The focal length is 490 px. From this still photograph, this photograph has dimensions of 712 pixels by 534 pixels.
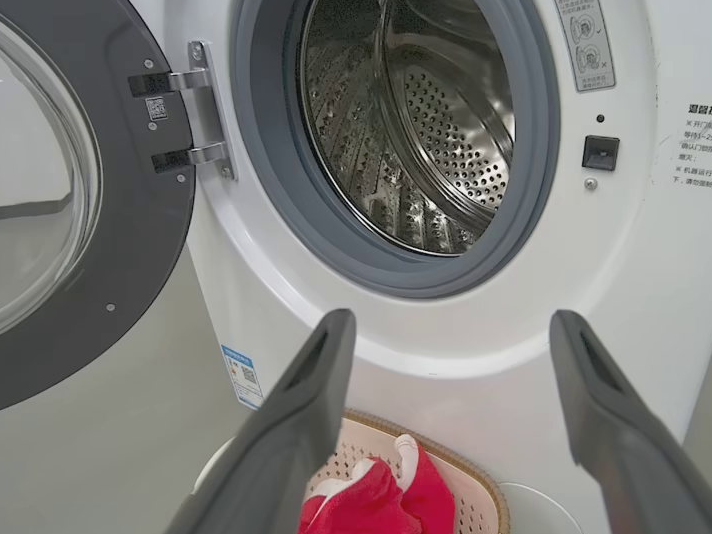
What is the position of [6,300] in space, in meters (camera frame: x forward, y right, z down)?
(0.489, -0.312, 0.031)

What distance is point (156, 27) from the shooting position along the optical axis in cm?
52.0

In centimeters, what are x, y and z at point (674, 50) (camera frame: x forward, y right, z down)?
(24.4, 17.0, -11.8)

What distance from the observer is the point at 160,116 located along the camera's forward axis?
51.1 cm

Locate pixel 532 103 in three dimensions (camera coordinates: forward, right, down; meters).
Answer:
(0.321, 0.117, -0.110)

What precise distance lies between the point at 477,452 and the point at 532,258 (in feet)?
0.720

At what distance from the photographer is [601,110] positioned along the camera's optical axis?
29.7cm

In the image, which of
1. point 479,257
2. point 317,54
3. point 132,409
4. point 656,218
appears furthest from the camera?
point 132,409

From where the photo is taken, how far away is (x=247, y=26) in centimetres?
46.6

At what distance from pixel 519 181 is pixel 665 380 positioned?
0.581ft

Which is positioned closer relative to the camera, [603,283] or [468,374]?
[603,283]

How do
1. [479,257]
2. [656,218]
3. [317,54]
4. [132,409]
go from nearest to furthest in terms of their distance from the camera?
[656,218]
[479,257]
[317,54]
[132,409]

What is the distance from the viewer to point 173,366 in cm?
94.4

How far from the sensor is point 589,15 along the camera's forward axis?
0.920ft

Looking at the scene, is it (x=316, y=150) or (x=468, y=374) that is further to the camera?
(x=316, y=150)

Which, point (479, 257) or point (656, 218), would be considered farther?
point (479, 257)

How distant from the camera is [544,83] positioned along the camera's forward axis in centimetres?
31.2

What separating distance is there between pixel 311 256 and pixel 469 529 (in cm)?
32.5

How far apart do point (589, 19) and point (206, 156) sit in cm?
39.7

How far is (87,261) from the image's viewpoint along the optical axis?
1.674 ft

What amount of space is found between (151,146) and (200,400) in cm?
47.4

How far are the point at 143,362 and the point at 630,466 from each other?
39.59 inches

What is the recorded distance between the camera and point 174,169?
1.750ft
